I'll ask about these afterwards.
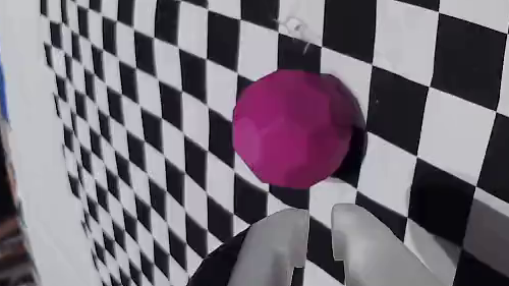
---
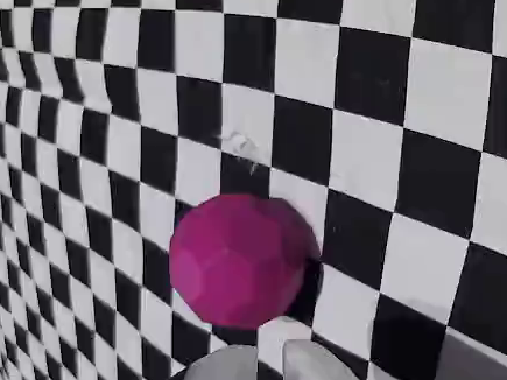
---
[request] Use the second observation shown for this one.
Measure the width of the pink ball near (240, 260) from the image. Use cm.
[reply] 3.9 centimetres
